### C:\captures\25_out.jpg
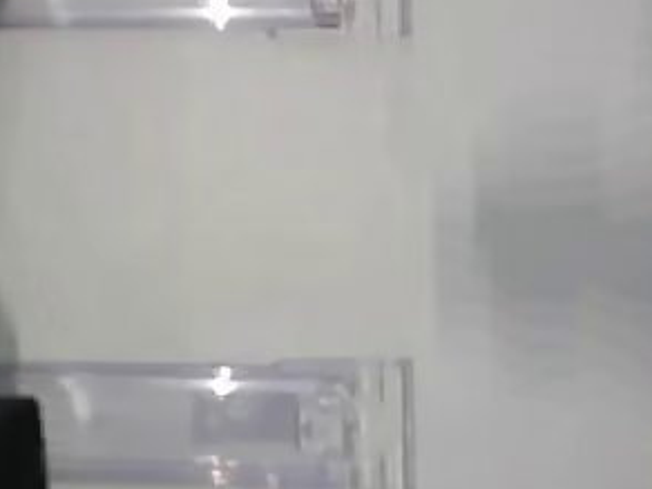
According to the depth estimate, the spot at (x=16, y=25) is 30.1 cm from the camera.
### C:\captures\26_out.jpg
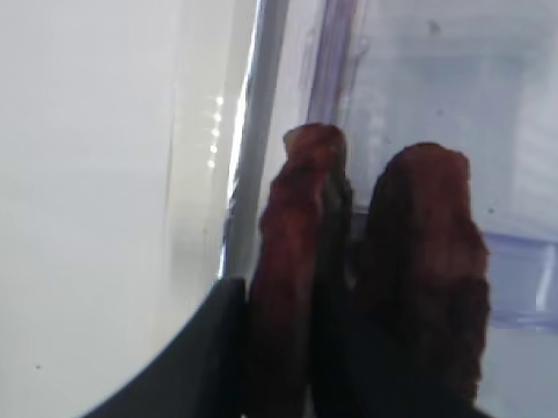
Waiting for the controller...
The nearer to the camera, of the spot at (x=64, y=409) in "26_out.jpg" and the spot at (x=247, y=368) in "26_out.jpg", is the spot at (x=247, y=368) in "26_out.jpg".
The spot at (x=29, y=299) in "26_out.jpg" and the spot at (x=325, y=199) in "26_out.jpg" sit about 13.6 cm from each other.
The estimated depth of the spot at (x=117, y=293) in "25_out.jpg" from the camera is 30.7 cm.
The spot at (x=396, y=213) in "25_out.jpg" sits 29.2 cm from the camera.
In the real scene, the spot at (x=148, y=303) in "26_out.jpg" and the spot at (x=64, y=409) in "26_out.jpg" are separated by 5.4 cm, point to point.
